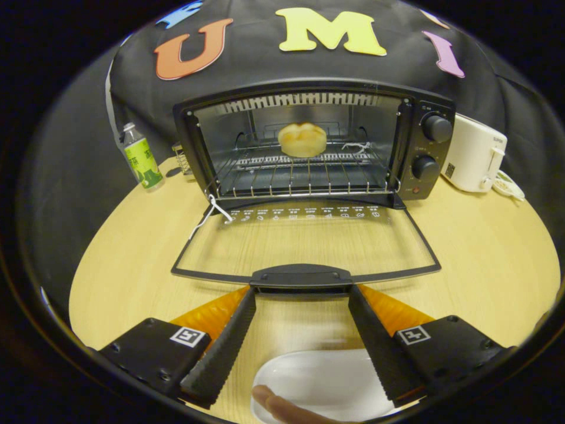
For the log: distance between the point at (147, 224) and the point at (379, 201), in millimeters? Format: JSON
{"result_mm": 390}
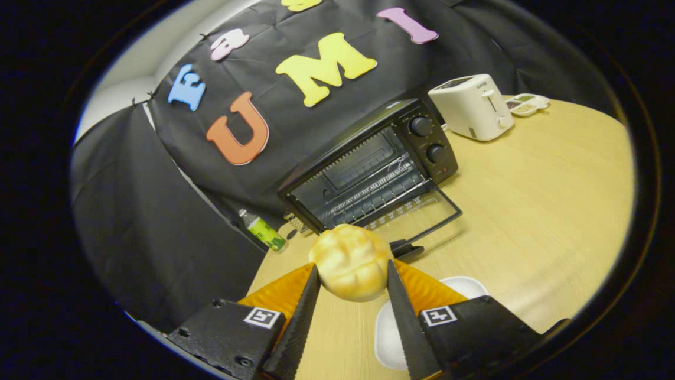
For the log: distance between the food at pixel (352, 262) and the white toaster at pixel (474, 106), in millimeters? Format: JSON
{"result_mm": 405}
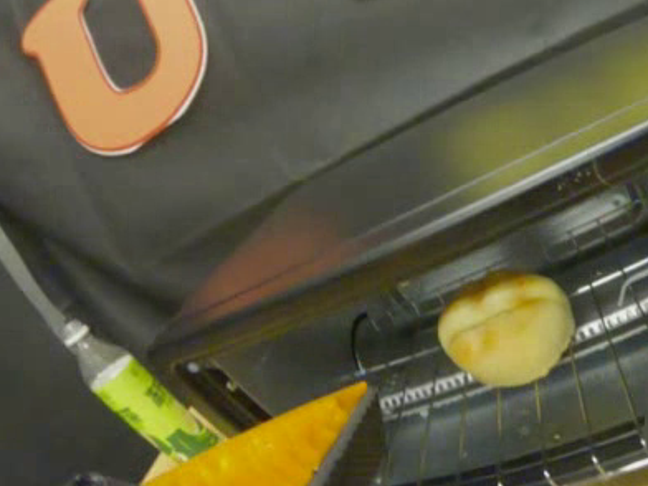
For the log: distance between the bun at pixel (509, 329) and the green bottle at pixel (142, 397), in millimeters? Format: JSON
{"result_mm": 370}
